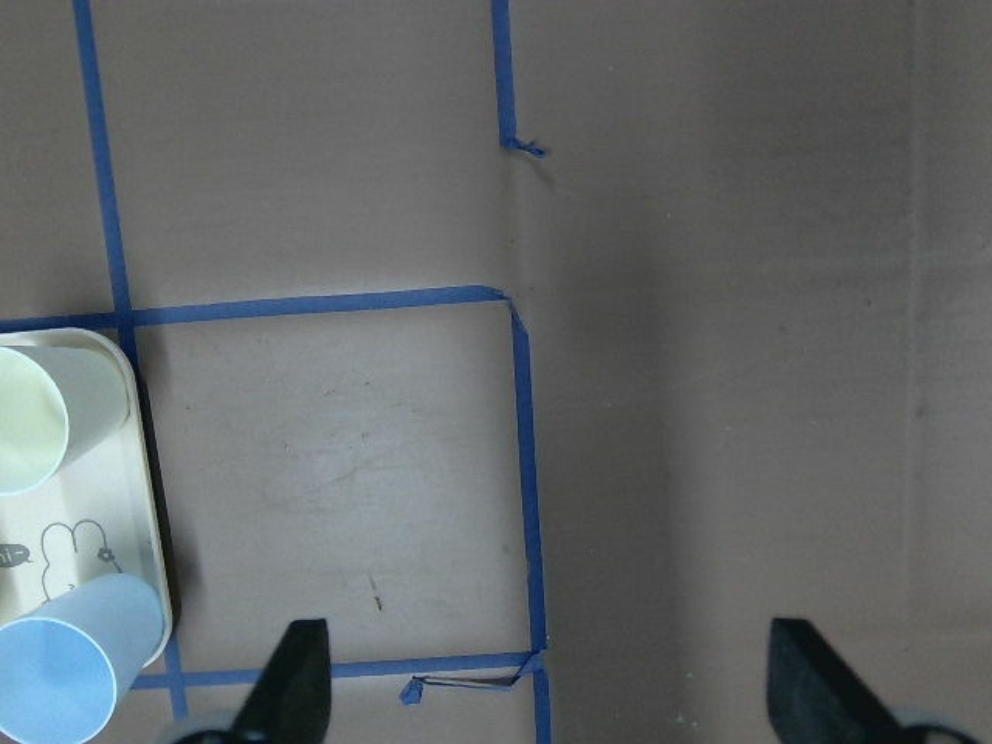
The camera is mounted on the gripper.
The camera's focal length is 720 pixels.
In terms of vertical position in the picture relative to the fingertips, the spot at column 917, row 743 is further down.
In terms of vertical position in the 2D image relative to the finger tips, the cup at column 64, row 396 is further up.
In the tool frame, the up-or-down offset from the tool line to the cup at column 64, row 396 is 2 centimeters up.
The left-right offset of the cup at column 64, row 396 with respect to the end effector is 24 centimeters to the left.
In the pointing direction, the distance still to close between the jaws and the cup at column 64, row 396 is 21 centimeters.
